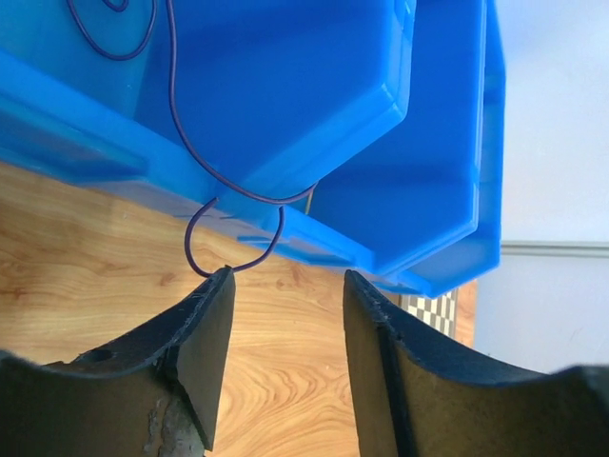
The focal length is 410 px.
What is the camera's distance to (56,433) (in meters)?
0.041

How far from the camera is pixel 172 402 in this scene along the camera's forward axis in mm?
72

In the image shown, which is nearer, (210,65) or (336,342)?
(210,65)

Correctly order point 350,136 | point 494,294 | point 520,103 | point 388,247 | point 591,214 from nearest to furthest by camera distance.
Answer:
1. point 350,136
2. point 388,247
3. point 520,103
4. point 591,214
5. point 494,294

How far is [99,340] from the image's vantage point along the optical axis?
0.529 ft

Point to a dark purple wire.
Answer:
[172,76]

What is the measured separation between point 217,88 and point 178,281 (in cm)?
9.6

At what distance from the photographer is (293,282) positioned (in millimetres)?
288

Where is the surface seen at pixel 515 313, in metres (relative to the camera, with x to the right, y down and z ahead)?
(0.510, 0.207, 1.007)

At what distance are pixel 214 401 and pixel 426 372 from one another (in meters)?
0.070

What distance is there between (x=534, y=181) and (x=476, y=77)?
0.491 meters

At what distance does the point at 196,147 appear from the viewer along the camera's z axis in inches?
5.64

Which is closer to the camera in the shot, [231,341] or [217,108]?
[217,108]

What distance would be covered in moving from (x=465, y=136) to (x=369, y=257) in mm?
95

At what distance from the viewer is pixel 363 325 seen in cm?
10.9

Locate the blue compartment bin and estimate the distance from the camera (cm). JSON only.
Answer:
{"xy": [307, 76], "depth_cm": 12.8}

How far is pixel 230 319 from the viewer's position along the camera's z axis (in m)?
0.141

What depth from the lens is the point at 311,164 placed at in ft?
0.446

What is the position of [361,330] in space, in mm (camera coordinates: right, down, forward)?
(15, 28, 113)
